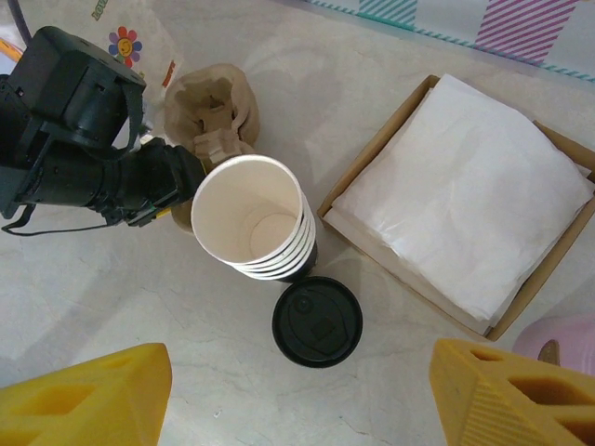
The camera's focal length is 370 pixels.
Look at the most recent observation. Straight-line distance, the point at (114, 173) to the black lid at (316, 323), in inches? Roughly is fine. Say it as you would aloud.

Nine inches.

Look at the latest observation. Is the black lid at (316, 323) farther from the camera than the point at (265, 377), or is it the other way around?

The point at (265, 377).

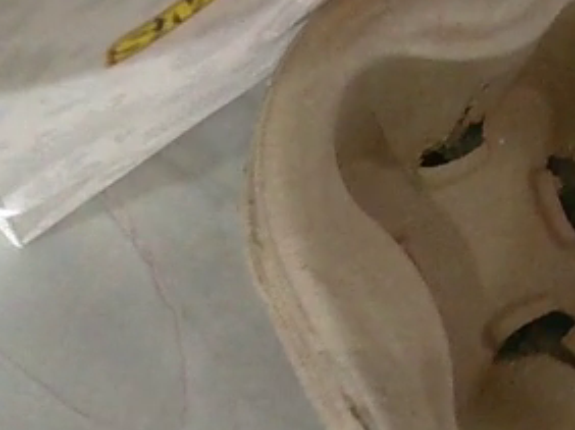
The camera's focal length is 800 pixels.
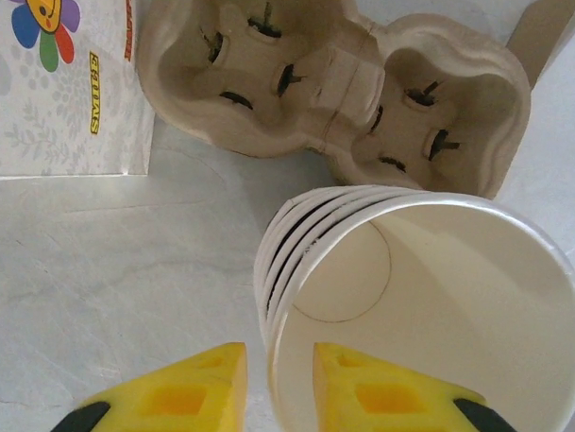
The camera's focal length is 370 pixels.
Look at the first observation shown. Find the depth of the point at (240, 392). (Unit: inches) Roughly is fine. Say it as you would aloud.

Sixteen inches.

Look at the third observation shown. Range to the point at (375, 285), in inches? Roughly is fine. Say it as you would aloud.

Eight inches.

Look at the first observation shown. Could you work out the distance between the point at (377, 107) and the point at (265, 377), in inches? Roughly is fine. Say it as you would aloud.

Fourteen inches.

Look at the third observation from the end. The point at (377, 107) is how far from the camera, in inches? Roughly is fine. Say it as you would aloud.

Nineteen inches.

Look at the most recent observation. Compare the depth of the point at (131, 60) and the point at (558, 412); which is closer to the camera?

The point at (558, 412).

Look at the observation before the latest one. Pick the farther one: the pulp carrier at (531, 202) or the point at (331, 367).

The pulp carrier at (531, 202).

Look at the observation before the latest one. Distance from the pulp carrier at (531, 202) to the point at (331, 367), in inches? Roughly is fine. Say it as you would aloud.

Three inches.

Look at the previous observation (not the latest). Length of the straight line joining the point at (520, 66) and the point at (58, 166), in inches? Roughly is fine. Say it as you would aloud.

Four inches.

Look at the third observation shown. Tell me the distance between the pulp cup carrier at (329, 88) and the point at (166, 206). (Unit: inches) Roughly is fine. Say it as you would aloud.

Six inches.

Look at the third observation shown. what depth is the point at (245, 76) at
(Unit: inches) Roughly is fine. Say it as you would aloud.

Nine inches.

